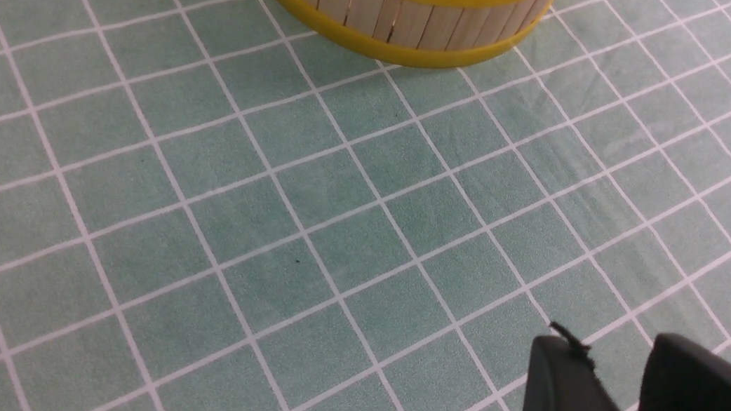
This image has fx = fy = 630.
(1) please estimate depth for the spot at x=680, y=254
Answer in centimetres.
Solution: 38.2 centimetres.
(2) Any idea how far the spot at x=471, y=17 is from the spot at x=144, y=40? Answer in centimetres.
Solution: 19.0 centimetres.
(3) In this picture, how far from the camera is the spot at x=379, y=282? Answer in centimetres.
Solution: 33.1 centimetres.
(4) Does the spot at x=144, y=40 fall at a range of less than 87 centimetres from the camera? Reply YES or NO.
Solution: YES.
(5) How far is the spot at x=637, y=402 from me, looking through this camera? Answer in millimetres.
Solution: 113 millimetres.
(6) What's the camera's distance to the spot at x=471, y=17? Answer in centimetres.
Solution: 37.3 centimetres.
